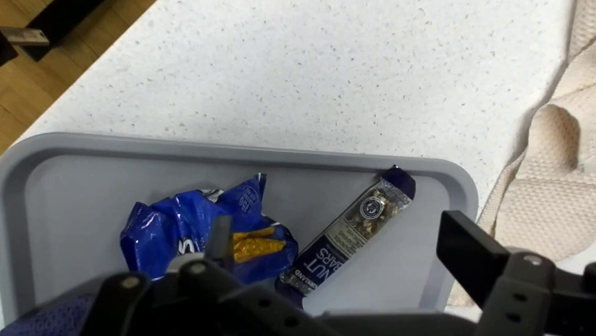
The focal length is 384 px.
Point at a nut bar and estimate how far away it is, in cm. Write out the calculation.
Pixel: (345, 236)
Edge pixels: (291, 285), (410, 176)
Size in pixels = √((410 - 291)² + (285 - 176)²) = 161 px
Real size ≈ 14.2 cm
Depth = focal length · real size / size in pixels = 384 · 14.2 / 161 = 33.9 cm
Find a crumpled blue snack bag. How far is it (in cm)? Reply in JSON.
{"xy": [162, 231], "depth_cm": 28.2}
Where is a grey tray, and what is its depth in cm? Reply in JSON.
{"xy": [72, 204], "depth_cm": 31.0}
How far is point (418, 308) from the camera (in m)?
0.412
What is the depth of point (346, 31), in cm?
29.7
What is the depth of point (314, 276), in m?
0.349
